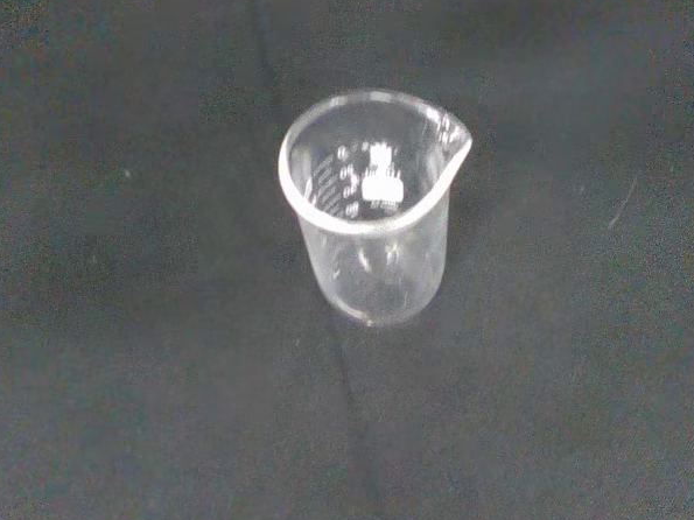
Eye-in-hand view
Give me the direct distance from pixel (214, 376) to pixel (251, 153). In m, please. 0.105 metres
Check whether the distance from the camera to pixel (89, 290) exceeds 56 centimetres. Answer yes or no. No
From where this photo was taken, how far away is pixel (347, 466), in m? 0.249 metres
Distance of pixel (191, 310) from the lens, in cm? 28.3 centimetres
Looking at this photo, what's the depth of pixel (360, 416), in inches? 10.1 inches
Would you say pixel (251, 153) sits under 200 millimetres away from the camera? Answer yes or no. No
